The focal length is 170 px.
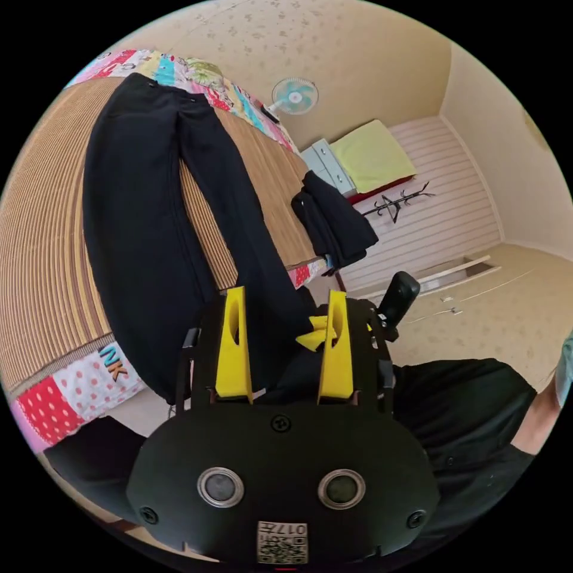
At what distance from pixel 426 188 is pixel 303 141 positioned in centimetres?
192.3

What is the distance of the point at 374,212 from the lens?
2256 millimetres

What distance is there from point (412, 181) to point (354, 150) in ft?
3.199

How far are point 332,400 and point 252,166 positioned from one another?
31.74 inches

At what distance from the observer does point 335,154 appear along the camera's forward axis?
185.3 centimetres

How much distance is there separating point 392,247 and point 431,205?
946mm

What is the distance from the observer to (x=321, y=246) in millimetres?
826

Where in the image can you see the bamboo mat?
[42, 268]

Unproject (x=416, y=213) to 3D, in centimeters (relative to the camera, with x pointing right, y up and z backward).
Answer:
(189.8, 117.8, -196.1)

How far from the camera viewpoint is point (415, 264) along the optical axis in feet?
7.324

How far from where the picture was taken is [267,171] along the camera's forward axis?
68.7 cm

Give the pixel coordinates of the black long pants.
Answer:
(149, 227)

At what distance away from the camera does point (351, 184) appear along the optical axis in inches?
77.60

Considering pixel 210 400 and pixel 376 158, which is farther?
pixel 376 158

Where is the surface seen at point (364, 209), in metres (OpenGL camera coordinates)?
(1.167, 1.307, -2.328)

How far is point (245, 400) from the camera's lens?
6.0 cm

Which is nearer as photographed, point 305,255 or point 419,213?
point 305,255

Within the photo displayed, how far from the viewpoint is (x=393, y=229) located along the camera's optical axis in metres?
2.231

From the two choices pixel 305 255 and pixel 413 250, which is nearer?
pixel 305 255
